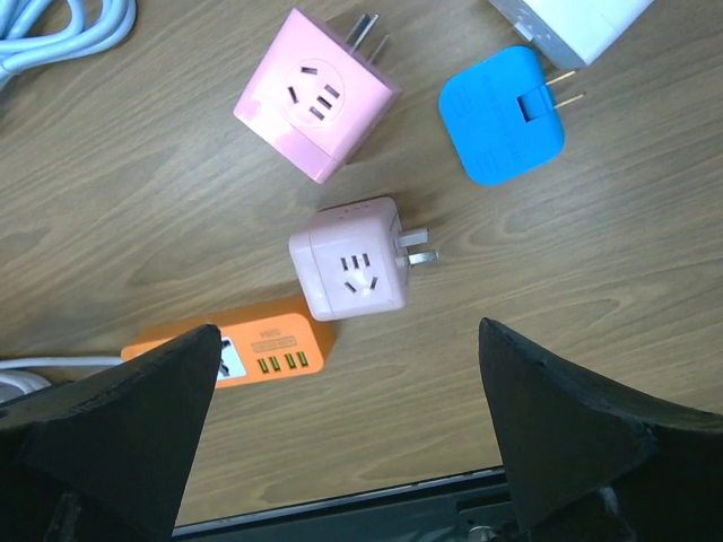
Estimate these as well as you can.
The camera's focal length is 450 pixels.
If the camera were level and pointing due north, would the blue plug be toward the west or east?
east

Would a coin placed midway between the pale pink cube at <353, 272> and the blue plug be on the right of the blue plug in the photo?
no

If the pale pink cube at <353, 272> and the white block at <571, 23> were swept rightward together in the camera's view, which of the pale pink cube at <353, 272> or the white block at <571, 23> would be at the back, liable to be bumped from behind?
the pale pink cube

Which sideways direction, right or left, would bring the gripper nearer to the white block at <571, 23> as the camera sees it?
right

